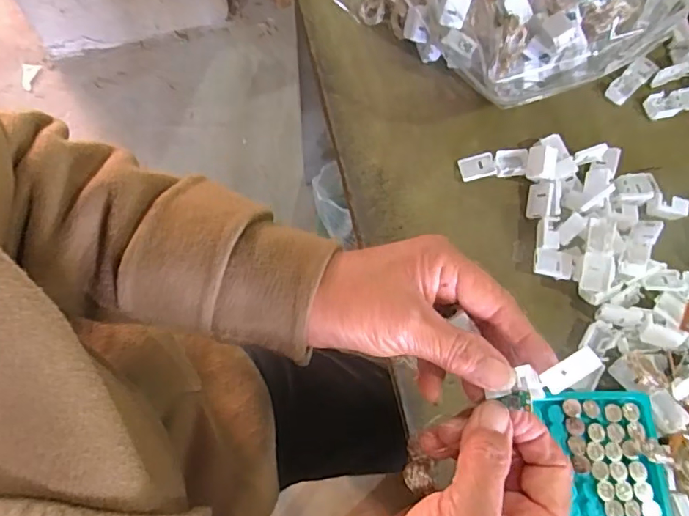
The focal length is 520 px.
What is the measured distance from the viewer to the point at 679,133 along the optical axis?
42.7cm

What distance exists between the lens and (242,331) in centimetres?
28.2

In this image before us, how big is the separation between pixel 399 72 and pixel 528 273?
0.646 feet

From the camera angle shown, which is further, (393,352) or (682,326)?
(682,326)

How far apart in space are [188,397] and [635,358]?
31.3 cm

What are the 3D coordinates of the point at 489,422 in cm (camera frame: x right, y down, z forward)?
(6.8, 7.8, 24.4)

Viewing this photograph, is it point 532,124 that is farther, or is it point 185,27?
point 185,27

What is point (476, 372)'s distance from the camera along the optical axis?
250mm

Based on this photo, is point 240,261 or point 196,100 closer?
point 240,261

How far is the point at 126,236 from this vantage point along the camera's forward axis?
270 mm

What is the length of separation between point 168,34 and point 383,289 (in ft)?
4.021

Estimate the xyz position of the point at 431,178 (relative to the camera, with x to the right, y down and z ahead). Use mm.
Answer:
(68, -62, 404)

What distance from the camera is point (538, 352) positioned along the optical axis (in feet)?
0.831

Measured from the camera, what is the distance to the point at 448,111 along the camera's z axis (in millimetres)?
425

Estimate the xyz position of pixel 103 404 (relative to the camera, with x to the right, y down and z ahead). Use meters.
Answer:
(-0.103, 0.062, 0.220)

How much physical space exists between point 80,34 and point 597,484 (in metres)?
1.333

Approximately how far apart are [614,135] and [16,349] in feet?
1.446

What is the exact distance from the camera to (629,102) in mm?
432

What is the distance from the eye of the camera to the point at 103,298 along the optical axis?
0.942 feet

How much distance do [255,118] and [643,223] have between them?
3.395ft

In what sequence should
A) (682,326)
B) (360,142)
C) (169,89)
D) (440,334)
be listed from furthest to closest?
1. (169,89)
2. (360,142)
3. (682,326)
4. (440,334)

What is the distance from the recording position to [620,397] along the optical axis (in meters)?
0.339

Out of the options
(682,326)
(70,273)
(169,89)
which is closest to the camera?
(70,273)
